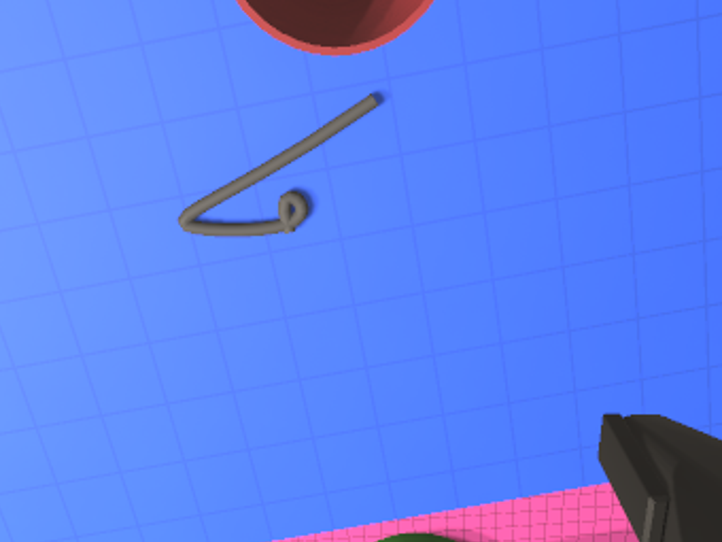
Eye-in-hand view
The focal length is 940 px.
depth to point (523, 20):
43.1 cm
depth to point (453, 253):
46.6 cm
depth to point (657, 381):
49.4 cm
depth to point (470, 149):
44.9 cm
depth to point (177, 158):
44.4 cm
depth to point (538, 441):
50.3 cm
